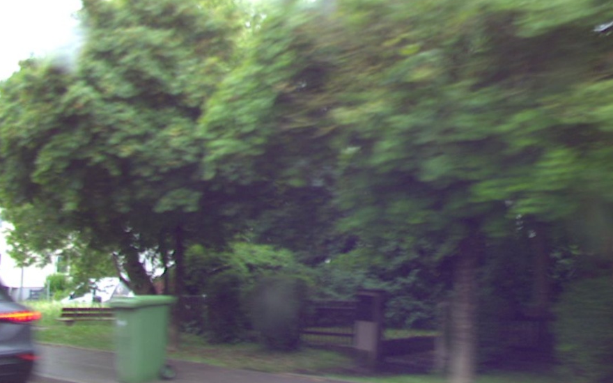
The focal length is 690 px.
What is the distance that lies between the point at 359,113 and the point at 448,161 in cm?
111

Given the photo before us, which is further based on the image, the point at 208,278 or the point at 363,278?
the point at 363,278

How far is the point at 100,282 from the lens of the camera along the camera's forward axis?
27.8 metres

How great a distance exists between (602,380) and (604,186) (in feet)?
11.8

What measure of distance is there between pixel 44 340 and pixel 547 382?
646cm

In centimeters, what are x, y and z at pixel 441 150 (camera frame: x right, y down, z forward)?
(147, -43, 759)

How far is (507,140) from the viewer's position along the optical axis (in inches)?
294

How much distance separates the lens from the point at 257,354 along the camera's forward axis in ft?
43.3

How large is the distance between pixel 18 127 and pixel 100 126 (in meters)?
1.45

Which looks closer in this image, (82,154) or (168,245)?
(82,154)

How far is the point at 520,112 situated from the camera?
7010 millimetres

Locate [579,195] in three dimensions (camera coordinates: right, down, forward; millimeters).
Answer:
(2679, 35, 6707)

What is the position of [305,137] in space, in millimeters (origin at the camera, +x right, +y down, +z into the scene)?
(-9, -650, 8870)

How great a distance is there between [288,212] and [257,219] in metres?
0.49

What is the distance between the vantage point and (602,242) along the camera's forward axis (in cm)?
1172

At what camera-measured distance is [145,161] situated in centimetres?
971

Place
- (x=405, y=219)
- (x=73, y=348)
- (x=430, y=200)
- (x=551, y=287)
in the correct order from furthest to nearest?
(x=551, y=287), (x=405, y=219), (x=430, y=200), (x=73, y=348)

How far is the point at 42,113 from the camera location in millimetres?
9403

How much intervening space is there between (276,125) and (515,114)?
9.75 feet

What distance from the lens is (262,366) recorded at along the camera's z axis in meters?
11.5

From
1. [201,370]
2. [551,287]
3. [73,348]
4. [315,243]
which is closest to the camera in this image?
[73,348]

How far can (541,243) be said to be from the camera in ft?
39.9

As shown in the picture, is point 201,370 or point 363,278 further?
point 363,278
